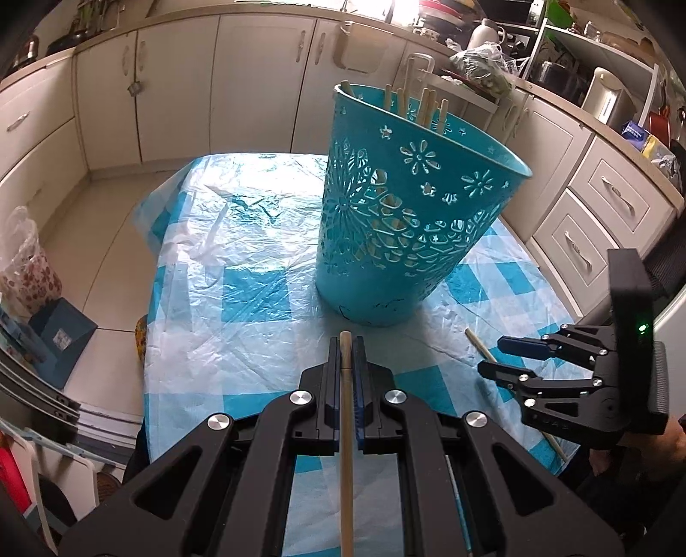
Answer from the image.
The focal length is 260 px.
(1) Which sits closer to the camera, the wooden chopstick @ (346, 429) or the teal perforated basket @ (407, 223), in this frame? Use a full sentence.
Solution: In the depth comparison of the wooden chopstick @ (346, 429) and the teal perforated basket @ (407, 223), the closer one is the wooden chopstick.
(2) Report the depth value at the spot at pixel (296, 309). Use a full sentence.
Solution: The z-distance from the camera to the spot at pixel (296, 309) is 20.7 cm.
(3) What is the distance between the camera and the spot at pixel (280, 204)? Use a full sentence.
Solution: Looking through the camera, the spot at pixel (280, 204) is about 29.0 cm away.
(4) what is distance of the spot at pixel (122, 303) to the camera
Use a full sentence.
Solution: The range from the camera to the spot at pixel (122, 303) is 56.9 cm.
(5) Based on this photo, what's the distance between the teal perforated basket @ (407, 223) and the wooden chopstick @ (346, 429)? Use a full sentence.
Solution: Taking depth into account, the teal perforated basket @ (407, 223) and the wooden chopstick @ (346, 429) are 10.4 cm apart.
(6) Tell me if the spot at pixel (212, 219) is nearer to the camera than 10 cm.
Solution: no
